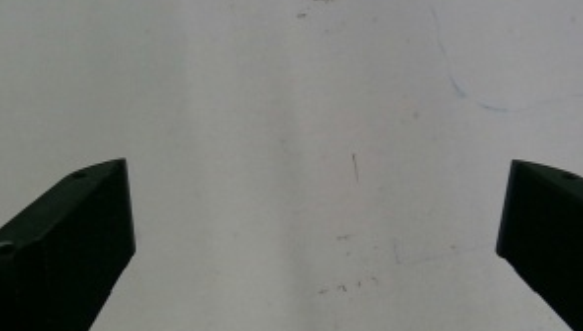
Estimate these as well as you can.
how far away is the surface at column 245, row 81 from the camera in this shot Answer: 23.8cm
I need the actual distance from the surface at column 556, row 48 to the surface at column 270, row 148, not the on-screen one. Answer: 17.7cm
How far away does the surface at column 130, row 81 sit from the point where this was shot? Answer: 23.3cm
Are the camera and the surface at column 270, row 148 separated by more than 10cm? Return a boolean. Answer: true
